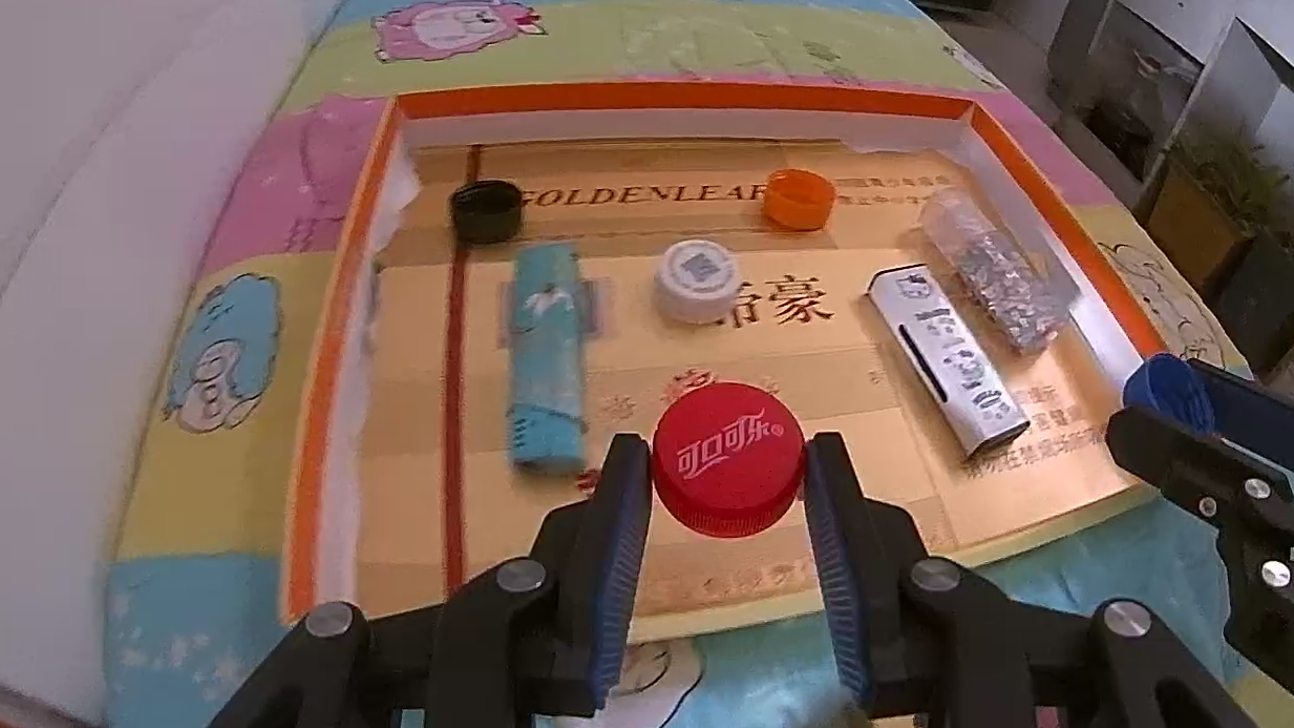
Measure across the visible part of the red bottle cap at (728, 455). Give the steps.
Actual span ≈ 3.1 cm
Edges: (728, 381), (728, 539)
Span in pixels = 539 - 381 = 158 px
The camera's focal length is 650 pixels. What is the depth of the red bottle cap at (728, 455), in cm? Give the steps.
Distance = focal length × actual span / span in pixels = 650 × 3.1 / 158 = 12.8 cm
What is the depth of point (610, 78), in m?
0.352
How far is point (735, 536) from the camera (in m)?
0.117
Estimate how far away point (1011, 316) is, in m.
0.243
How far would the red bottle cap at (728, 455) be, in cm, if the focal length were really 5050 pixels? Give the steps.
Distance = focal length × actual span / span in pixels = 5050 × 3.1 / 158 = 99.1 cm
